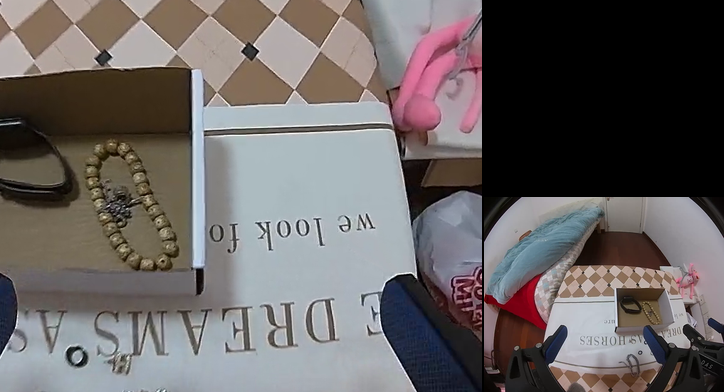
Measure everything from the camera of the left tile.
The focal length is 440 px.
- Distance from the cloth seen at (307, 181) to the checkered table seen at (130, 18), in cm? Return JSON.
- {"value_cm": 20.6}
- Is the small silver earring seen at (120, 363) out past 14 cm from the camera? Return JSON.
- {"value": true}
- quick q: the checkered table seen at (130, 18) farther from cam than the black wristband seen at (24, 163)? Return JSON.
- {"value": true}
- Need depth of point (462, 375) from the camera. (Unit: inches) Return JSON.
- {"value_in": 2.9}
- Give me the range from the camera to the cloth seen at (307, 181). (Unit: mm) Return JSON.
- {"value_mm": 304}
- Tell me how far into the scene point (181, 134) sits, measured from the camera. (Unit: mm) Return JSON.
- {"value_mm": 305}
